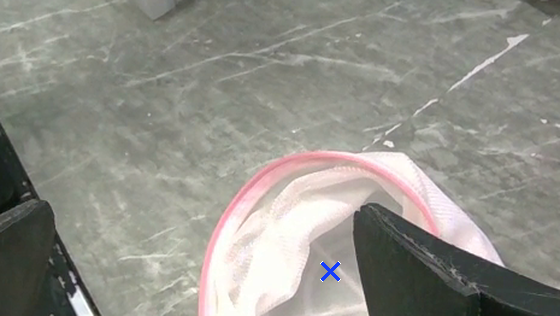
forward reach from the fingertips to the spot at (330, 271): 0.085 m.
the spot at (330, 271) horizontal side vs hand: Right.
